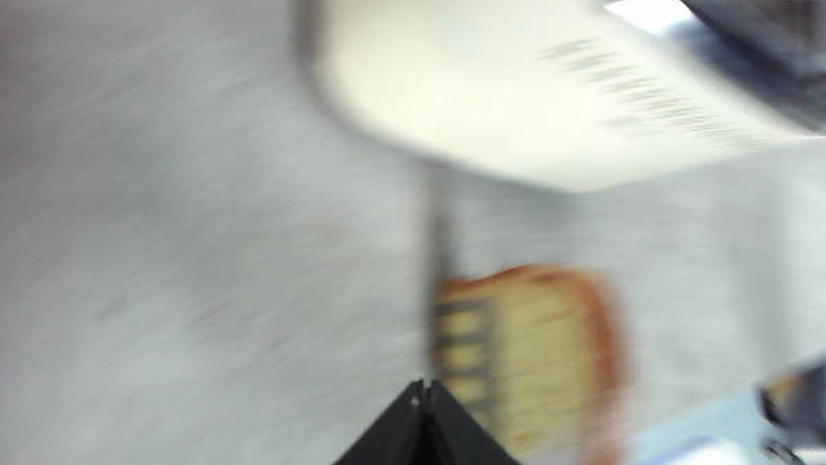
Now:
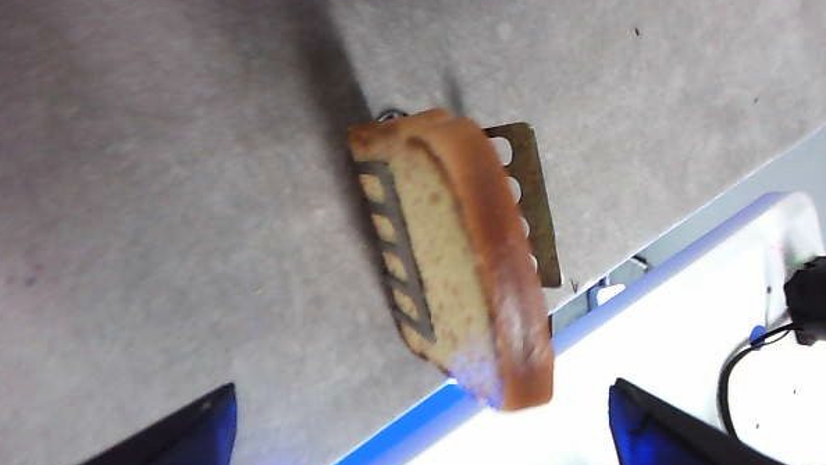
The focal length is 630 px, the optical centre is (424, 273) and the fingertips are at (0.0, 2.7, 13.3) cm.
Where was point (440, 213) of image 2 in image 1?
[554, 327]
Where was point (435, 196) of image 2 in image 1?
[554, 316]
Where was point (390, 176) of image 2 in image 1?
[492, 307]
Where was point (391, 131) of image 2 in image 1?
[507, 275]
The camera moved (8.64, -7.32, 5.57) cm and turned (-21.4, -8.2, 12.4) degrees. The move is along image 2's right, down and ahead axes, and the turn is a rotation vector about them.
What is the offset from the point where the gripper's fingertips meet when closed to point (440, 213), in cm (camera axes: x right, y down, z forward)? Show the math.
Same point in image 1: (554, 327)
Lens distortion: small
Corrected for the turn = (554, 327) rotated by (21.4, 8.2, -12.4) degrees = (643, 42)
Disparity in x = 643 - 440 = 203 px
Pixels from centre = 643 - 424 = 219 px
Depth = (focal length * move right - pixels from centre * move ahead) / disparity = (630 * 8.64 - 219 * 5.57) / 203 = (5443.2 - 1219.83) / 203 = 4223.37 / 203 = 20.8 cm
Right of the camera = (x - centre x) * depth / focal length = (440 - 424) * 20.8 / 630 = 0.5 cm
Down from the camera = (y - centre y) * depth / focal length = (213 - 273) * 20.8 / 630 = -2.0 cm
From the fingertips = (right, down, depth) - fingertips = (0.5, -2.0, 20.8) - (0.0, 2.7, 13.3) = (0.5, -4.7, 7.5) cm
Between the fingers? no
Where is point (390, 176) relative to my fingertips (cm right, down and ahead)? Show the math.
Same point in image 1: (492, 307)
Lens distortion: small
Corrected for the turn = (492, 307) rotated by (21.4, 8.2, -12.4) degrees = (571, 36)
Disparity in x = 571 - 390 = 181 px
Pixels from centre = 571 - 424 = 147 px
Depth = (focal length * move right - pixels from centre * move ahead) / disparity = (630 * 8.64 - 147 * 5.57) / 181 = (5443.2 - 818.79) / 181 = 4624.41 / 181 = 25.5 cm
Right of the camera = (x - centre x) * depth / focal length = (390 - 424) * 25.5 / 630 = -1.4 cm
Down from the camera = (y - centre y) * depth / focal length = (176 - 273) * 25.5 / 630 = -3.9 cm
From the fingertips = (right, down, depth) - fingertips = (-1.4, -3.9, 25.5) - (0.0, 2.7, 13.3) = (-1.4, -6.6, 12.2) cm
Between the fingers? no
